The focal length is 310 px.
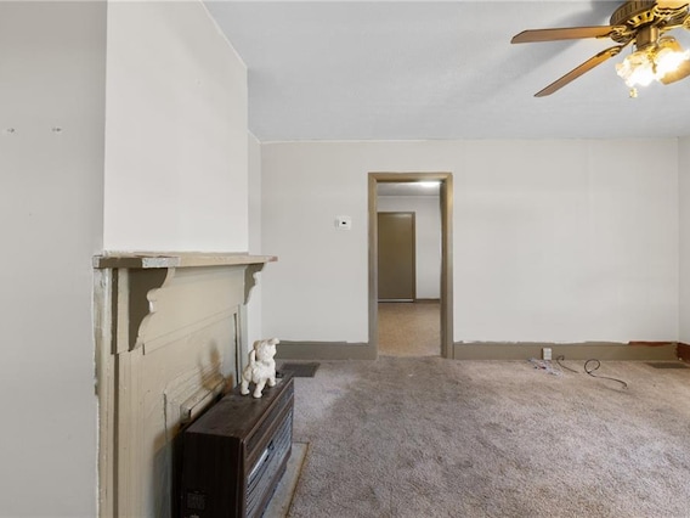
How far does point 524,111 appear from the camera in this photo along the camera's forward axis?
8.27ft

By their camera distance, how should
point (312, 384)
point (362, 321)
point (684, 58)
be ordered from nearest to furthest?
point (684, 58)
point (312, 384)
point (362, 321)

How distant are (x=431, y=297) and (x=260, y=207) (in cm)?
489

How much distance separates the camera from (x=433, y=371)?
2.89 meters

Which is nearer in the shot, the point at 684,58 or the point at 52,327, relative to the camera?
the point at 52,327

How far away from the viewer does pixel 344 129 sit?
300 centimetres

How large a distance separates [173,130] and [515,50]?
185cm

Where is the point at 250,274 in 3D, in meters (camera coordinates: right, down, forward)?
(-0.52, 0.08, 1.78)

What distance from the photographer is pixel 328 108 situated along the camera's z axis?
2554 millimetres

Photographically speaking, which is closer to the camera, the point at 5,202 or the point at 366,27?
the point at 5,202

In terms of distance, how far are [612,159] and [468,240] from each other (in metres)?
1.69

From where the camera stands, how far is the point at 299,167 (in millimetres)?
3346

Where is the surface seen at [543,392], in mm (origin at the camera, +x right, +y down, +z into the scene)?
(1567, 1046, 2388)

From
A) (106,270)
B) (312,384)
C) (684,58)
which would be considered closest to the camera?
(106,270)

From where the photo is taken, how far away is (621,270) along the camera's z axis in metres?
3.09

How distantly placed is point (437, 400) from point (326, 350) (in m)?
1.32

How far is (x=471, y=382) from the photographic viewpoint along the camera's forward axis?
2.61 m

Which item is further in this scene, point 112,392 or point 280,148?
point 280,148

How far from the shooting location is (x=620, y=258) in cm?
309

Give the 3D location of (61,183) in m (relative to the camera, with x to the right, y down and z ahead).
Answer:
(-0.76, -0.21, 0.89)

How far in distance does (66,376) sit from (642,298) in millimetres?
4401

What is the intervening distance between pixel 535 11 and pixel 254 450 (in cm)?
224

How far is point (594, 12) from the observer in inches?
56.9
